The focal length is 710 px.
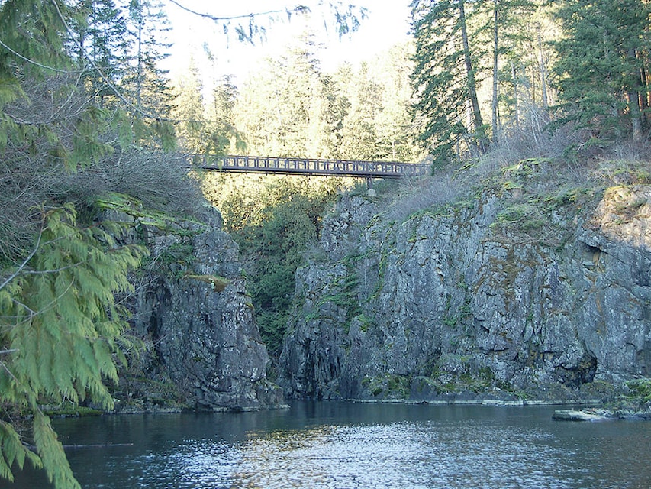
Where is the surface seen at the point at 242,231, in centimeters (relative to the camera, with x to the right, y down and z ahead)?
(-681, -103, 5768)

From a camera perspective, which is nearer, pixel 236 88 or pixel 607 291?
pixel 607 291

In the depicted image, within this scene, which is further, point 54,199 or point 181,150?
point 181,150

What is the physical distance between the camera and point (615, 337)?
29.2 m

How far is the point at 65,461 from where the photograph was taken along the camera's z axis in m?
5.75

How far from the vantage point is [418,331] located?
37.7m

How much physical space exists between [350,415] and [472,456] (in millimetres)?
12918

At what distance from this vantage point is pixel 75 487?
5.91 metres

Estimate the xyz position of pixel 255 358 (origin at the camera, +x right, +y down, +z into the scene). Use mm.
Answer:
(-3278, 5323, 32907)

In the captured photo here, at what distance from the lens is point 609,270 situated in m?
30.3

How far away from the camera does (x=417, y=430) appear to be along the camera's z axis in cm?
2241

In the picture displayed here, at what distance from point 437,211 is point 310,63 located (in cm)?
3060

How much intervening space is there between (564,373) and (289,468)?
735 inches

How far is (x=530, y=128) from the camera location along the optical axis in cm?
4309

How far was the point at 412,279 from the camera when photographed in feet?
127

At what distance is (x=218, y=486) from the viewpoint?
46.3 feet

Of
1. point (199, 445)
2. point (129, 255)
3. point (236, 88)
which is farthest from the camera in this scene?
point (236, 88)

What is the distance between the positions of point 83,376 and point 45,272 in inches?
39.9

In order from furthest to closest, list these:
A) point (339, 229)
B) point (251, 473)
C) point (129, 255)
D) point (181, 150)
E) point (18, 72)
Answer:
1. point (339, 229)
2. point (181, 150)
3. point (251, 473)
4. point (18, 72)
5. point (129, 255)

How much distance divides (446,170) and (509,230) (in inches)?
486

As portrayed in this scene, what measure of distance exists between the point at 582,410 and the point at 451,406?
7.08 m

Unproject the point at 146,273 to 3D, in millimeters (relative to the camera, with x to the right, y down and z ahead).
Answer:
(-8464, 1350, 33172)

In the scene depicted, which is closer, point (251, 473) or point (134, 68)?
point (251, 473)
